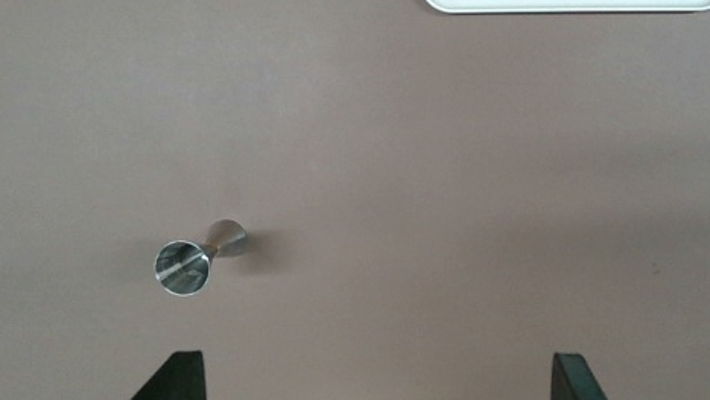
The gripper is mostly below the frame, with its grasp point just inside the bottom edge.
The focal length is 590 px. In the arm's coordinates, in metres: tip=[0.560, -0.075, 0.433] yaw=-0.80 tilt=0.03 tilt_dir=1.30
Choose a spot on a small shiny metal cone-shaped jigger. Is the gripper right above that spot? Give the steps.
Small shiny metal cone-shaped jigger: pixel (183, 266)
Where the gripper would land: (412, 200)
Error right in the image: about -0.195 m
Error up in the image: about -0.042 m
Image right, in the arm's axes = (cos(yaw), sin(yaw)) = (cos(-0.80), sin(-0.80)) = (0.697, -0.717)
Image up, in the arm's axes = (-sin(yaw), cos(yaw)) = (0.717, 0.697)
Move = error right * image right + error up * image up = -0.195 * (0.697, -0.717) + (-0.042) * (0.717, 0.697) = (-0.166, 0.111) m
Target = tip + move = (0.560, -0.075) + (-0.166, 0.111) = (0.394, 0.036) m
Distance to move = sqrt((-0.166)^2 + 0.111^2) = 0.200 m
Lined up (within 0.02 m)? 0.200 >= 0.02, so no
